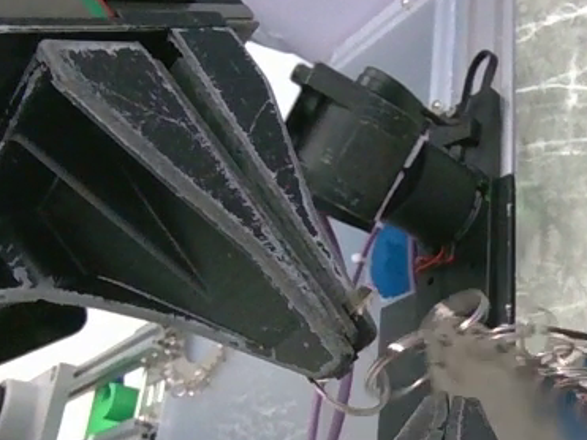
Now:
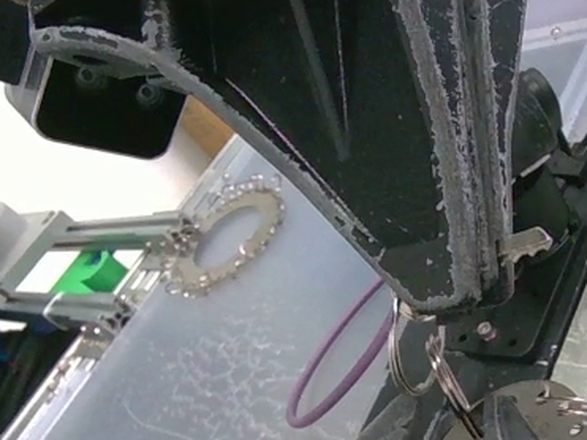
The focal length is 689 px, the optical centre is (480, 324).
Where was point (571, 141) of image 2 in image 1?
[452, 107]
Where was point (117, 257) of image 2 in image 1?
[126, 382]
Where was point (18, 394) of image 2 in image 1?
out of view
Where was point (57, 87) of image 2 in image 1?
moved
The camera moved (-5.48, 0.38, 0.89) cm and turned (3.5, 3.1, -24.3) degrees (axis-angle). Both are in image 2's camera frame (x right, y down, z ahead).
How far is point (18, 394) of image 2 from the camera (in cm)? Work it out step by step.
Match in image 1: out of view, so can't triangulate
Depth by eye ~ 83.2 cm
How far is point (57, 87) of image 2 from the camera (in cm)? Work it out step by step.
Match in image 1: it moved, so can't triangulate
Depth by eye ~ 19.1 cm
